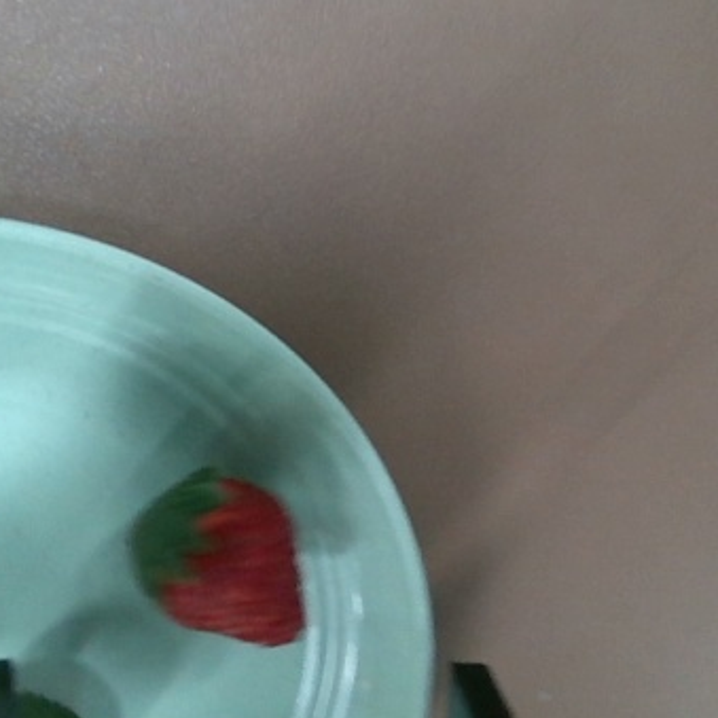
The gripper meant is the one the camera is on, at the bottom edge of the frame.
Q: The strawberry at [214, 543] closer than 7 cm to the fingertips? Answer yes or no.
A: yes
